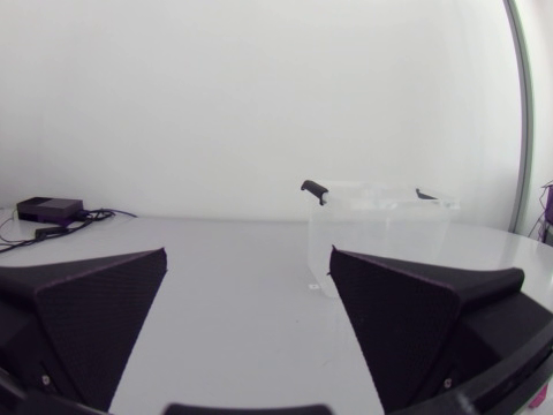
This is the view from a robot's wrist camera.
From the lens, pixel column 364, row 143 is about 31.6 inches away.
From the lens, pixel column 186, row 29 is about 24.7 inches away.
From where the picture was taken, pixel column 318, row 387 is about 9.5 inches away.
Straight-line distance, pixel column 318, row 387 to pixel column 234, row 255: 14.7 inches.
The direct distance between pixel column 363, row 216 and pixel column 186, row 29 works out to 28.7 inches.
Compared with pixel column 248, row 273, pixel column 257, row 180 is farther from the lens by 11.5 inches.
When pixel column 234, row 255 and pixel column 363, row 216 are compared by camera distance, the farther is pixel column 234, row 255.
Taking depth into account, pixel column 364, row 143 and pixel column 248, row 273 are 22.5 inches apart.
